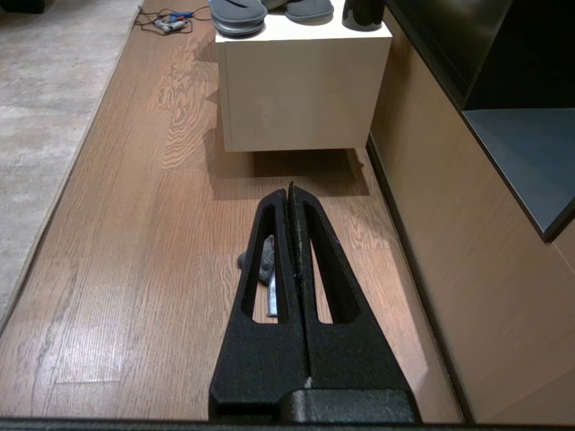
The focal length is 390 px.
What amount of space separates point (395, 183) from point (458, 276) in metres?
0.348

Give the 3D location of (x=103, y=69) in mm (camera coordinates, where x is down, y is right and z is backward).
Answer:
(-598, -759, -1500)

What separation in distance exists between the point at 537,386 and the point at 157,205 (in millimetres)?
899

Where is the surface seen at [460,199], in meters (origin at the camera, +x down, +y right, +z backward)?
(-0.031, 0.312, -0.730)

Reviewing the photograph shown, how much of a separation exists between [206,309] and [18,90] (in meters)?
1.212

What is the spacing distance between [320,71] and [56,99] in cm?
104.0

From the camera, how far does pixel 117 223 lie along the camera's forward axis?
983mm

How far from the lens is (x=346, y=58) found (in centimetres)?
88.2

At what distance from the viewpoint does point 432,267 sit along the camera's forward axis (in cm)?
84.4

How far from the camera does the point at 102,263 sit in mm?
897

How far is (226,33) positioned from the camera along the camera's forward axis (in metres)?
0.827

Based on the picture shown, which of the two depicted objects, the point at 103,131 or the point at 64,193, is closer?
the point at 64,193

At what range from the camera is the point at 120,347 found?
0.764 m

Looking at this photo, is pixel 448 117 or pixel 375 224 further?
pixel 375 224

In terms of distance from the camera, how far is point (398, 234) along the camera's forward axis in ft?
3.384

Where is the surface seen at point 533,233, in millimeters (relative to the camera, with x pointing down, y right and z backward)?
(24, 330, -545)

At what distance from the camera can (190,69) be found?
1.544m

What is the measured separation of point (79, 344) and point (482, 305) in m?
0.773

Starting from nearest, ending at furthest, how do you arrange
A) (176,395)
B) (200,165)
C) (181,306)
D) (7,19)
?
(176,395) → (181,306) → (200,165) → (7,19)

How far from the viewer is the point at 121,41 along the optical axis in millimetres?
1676

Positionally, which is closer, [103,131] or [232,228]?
[232,228]

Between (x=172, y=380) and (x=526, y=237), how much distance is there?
65.2 centimetres

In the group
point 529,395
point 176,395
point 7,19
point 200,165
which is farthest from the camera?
point 7,19
